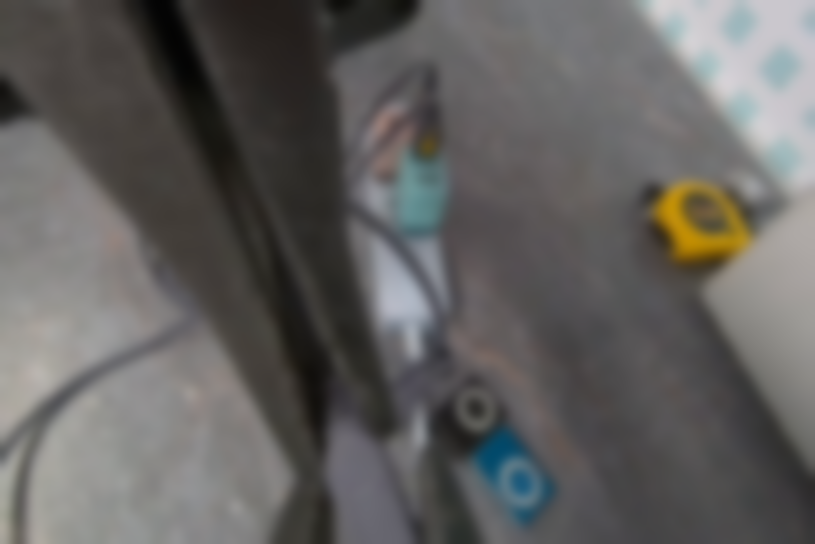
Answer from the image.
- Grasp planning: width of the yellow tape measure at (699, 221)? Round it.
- 0.07 m
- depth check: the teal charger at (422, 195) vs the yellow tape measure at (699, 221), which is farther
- the yellow tape measure
